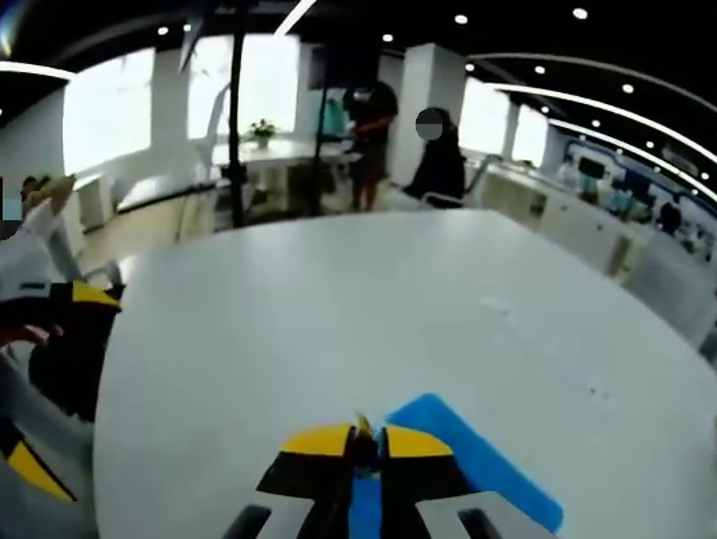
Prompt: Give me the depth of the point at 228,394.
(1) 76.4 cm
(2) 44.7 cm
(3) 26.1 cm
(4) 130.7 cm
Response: 3

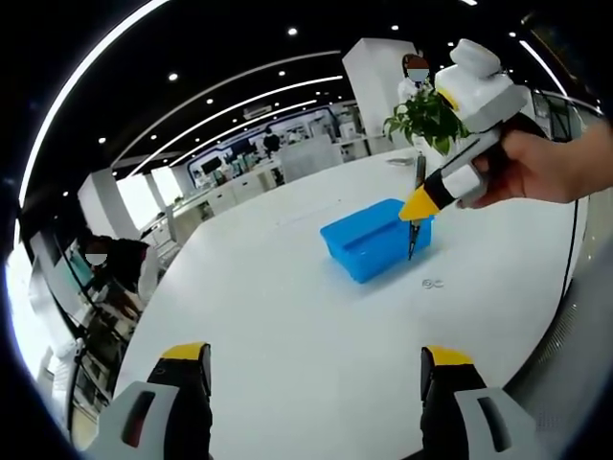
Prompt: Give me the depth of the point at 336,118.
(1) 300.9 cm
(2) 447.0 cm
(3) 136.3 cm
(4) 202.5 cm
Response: 2

